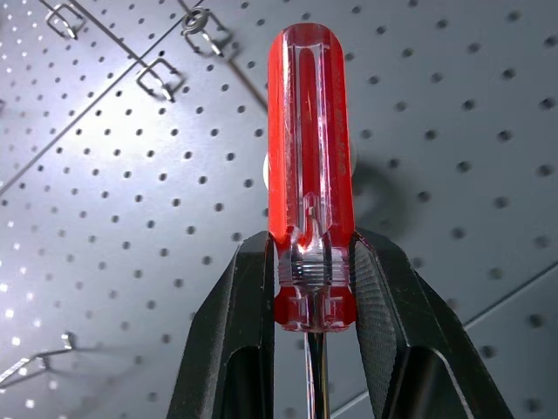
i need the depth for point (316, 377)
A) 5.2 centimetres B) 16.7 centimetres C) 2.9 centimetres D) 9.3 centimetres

D) 9.3 centimetres

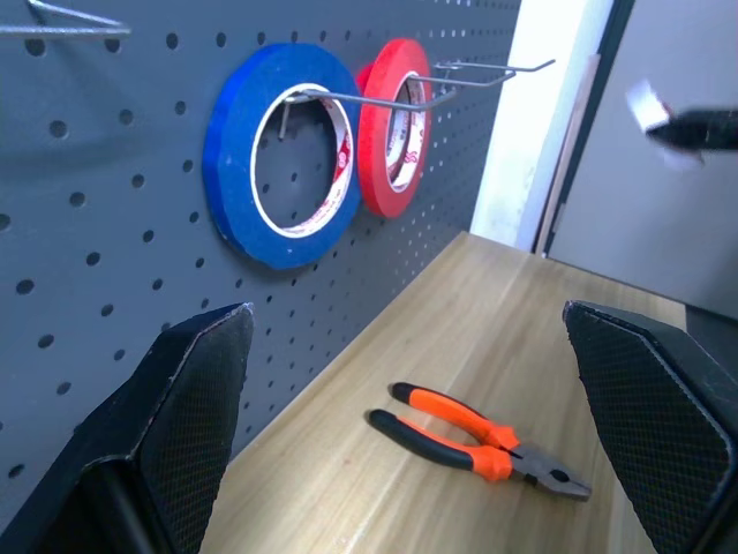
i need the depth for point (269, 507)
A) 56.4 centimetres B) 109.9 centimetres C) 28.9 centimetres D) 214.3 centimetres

C) 28.9 centimetres

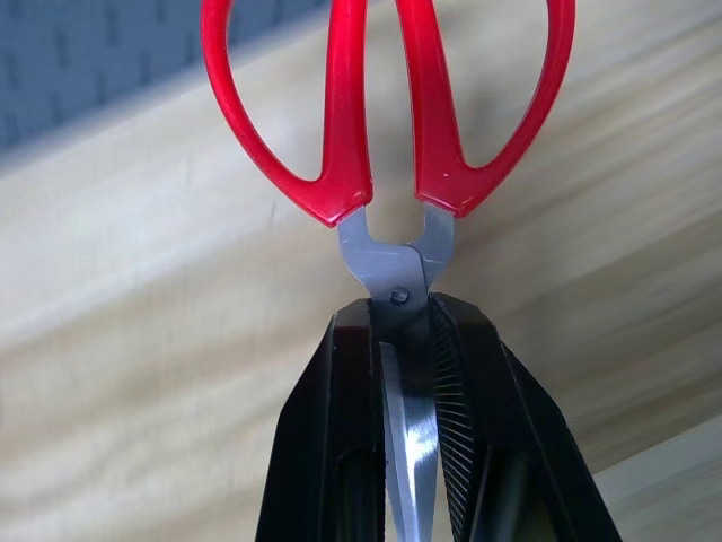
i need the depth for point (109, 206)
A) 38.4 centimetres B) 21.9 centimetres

B) 21.9 centimetres

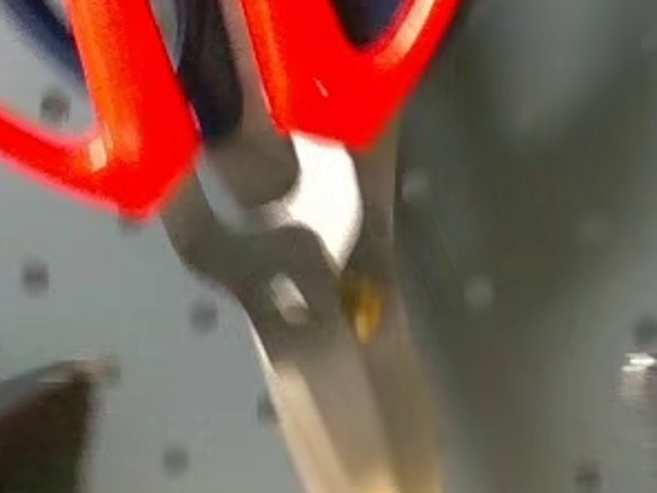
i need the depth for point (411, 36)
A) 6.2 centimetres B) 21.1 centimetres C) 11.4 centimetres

C) 11.4 centimetres

